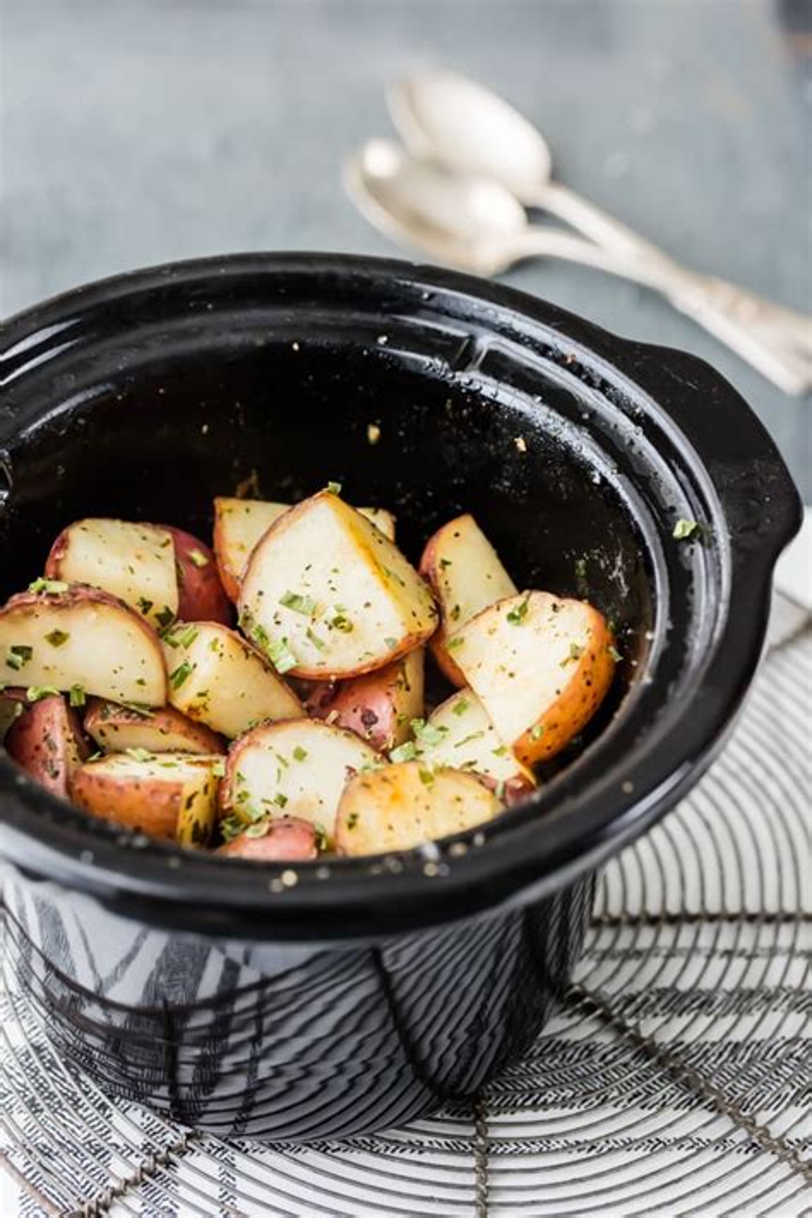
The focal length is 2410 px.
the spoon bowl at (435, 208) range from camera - 89.3 cm
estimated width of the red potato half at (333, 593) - 4.3 cm
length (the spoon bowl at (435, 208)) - 6.9 cm
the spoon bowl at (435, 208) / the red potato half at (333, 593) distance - 38.5 cm
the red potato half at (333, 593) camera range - 53.8 cm
